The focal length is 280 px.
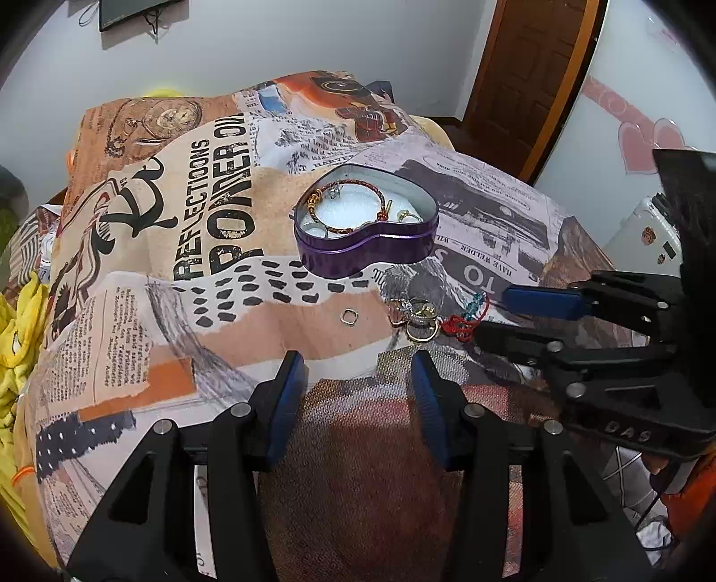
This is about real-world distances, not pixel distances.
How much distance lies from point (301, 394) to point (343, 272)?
0.089m

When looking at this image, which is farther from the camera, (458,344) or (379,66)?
(379,66)

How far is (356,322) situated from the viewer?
6.41 inches

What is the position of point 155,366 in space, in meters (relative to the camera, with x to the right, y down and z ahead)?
(-0.100, 0.038, 0.103)

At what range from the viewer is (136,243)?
6.53 inches

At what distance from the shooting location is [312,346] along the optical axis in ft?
0.481

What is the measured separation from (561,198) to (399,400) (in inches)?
49.27

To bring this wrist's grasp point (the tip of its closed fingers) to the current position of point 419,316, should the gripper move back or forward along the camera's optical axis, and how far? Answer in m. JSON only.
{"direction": "forward", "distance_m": 0.036}

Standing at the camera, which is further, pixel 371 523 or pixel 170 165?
pixel 170 165

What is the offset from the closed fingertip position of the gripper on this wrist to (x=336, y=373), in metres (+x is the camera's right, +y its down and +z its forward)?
(-0.011, 0.010, 0.009)

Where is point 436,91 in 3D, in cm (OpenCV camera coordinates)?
(56.5, -144.1, 157.9)

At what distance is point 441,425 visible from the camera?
0.248 ft

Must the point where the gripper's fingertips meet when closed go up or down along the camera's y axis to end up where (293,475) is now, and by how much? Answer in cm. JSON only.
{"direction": "down", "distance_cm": 4.0}

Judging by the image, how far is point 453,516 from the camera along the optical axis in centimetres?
8.6

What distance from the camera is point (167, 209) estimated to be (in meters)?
0.206

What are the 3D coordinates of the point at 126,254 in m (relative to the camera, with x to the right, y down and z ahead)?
(-0.180, -0.027, 0.155)

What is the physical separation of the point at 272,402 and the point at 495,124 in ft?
7.159

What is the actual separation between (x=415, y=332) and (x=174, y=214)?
229 mm

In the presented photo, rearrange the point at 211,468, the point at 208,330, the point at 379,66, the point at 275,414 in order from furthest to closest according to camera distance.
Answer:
1. the point at 379,66
2. the point at 208,330
3. the point at 275,414
4. the point at 211,468

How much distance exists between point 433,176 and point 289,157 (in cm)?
15.2

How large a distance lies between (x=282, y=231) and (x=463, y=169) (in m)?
0.216

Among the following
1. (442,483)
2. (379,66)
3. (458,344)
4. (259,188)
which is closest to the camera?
(442,483)

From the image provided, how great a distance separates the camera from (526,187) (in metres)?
0.288

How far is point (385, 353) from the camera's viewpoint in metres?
0.151

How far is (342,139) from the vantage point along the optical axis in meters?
0.323

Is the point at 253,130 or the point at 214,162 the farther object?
the point at 253,130

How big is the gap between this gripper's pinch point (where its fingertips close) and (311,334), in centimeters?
3.6
